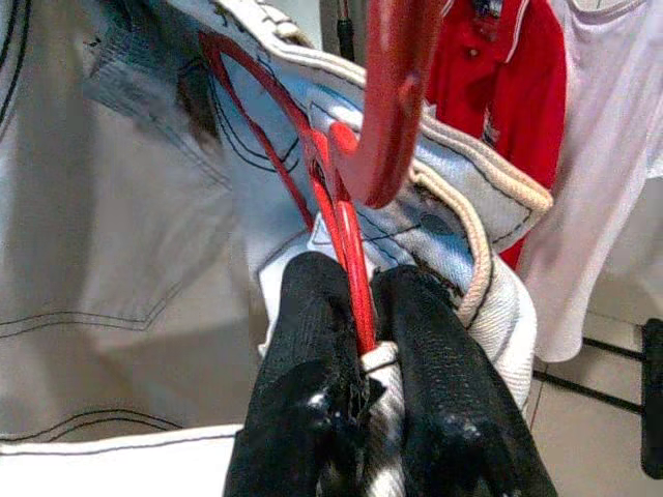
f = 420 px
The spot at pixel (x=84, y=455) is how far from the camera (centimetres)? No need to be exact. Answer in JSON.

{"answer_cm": 10}

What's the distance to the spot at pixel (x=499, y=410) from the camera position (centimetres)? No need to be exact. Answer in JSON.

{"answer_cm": 6}

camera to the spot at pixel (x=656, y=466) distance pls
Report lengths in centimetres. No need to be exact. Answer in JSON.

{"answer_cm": 80}

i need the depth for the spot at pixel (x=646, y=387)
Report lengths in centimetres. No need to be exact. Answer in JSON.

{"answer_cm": 88}

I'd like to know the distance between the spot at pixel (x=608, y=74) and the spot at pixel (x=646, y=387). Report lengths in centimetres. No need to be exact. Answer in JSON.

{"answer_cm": 71}

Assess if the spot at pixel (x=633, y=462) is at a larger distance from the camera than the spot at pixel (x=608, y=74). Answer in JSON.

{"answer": true}

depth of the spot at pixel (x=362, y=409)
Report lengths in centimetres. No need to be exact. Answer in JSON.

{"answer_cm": 6}

